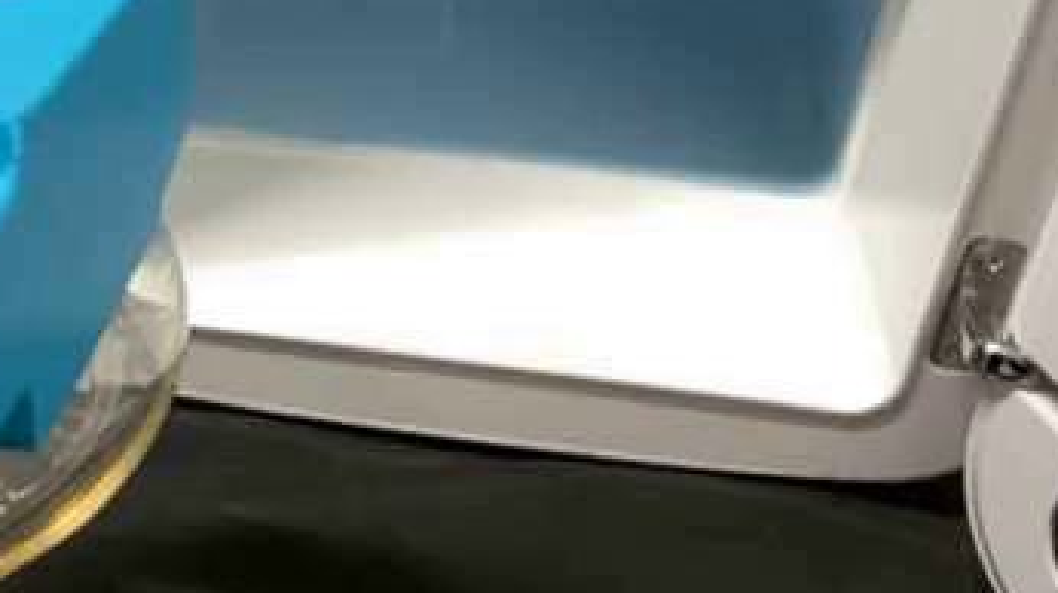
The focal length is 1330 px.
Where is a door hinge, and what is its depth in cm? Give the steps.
Location: (973, 334)
Edge pixels: (984, 239), (984, 377)
Span in pixels = 377 - 239 = 138 px
Physical span ≈ 2.8 cm
Depth = focal length * physical span / span in pixels = 1330 * 2.8 / 138 = 27.0 cm
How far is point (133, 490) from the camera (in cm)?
30.8
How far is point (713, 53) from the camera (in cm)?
42.3
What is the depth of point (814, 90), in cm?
39.2
